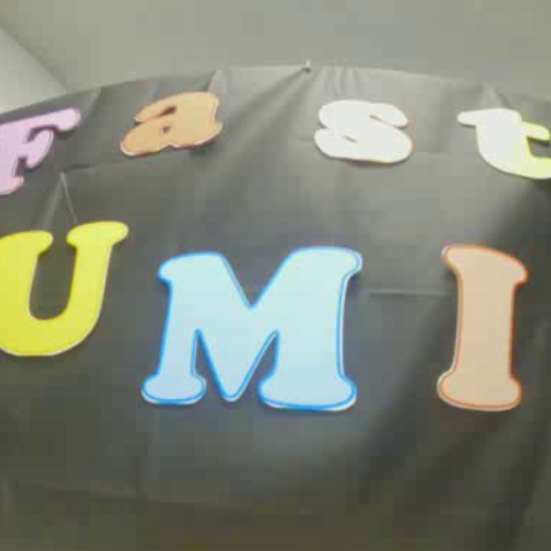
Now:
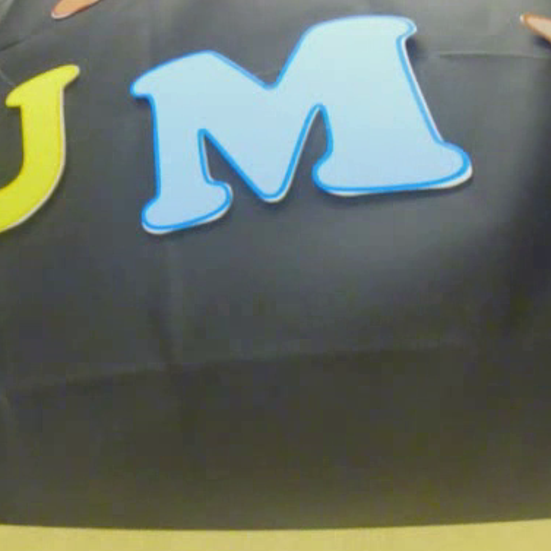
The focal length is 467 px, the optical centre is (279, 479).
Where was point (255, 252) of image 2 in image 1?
[210, 431]
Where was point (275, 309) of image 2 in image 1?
[213, 472]
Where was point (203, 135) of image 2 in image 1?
[198, 334]
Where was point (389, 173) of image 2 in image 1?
[303, 396]
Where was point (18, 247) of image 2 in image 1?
[45, 371]
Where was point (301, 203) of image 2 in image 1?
[246, 405]
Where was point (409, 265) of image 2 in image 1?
[303, 458]
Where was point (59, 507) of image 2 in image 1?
out of view
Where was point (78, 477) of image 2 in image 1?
out of view
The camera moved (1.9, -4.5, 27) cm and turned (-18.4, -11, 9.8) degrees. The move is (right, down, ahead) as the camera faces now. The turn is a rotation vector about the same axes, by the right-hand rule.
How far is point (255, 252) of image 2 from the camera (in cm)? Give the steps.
Same point in image 1: (210, 431)
Lens distortion: too large to triangulate
Depth ≈ 44.3 cm
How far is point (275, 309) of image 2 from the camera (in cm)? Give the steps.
Same point in image 1: (213, 472)
Lens distortion: too large to triangulate
Depth ≈ 46.5 cm
